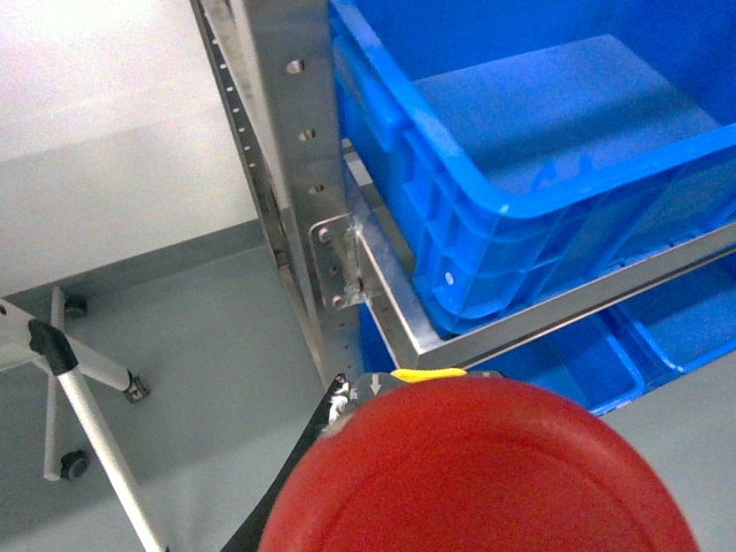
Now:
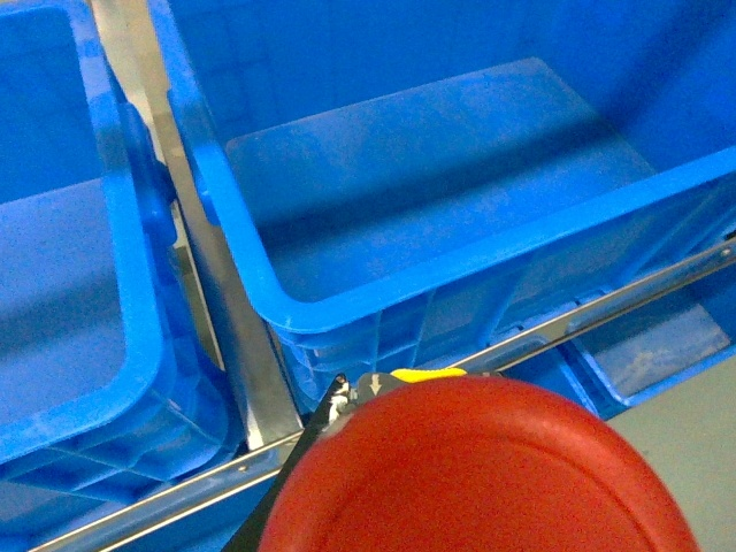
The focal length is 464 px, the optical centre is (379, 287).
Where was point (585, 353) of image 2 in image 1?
[637, 323]
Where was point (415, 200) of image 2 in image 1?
[512, 157]
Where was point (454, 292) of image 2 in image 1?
[612, 203]
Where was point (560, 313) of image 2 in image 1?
[658, 252]
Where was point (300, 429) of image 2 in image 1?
[441, 339]
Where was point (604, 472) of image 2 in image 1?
on the gripper
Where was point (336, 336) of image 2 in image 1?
[525, 230]
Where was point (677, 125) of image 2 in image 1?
out of view
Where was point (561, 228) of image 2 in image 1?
[709, 148]
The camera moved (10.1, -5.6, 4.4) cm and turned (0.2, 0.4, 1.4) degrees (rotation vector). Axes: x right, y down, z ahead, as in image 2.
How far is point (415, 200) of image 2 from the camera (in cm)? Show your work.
Same point in image 1: (512, 157)
Lens distortion: small
With the camera's turn undone = (512, 157) rotated by (-0.2, -0.4, -1.4) degrees = (505, 156)
Shift in x = 505 − 415 = 90 px
Pixels from centre = 505 − 379 = 126 px
Depth = (focal length × move right − pixels from centre × move ahead) ÷ shift = (464 × 10.1 − 126 × 4.4) ÷ 90 = (4686.4 − 554.4) ÷ 90 = 4132 ÷ 90 = 45.9 cm
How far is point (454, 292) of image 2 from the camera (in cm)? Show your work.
Same point in image 1: (612, 203)
Lens distortion: small
With the camera's turn undone = (612, 203) rotated by (-0.2, -0.4, -1.4) degrees = (606, 199)
Shift in x = 606 − 454 = 152 px
Pixels from centre = 606 − 379 = 227 px
Depth = (focal length × move right − pixels from centre × move ahead) ÷ shift = (464 × 10.1 − 227 × 4.4) ÷ 152 = (4686.4 − 998.8) ÷ 152 = 3687.6 ÷ 152 = 24.3 cm
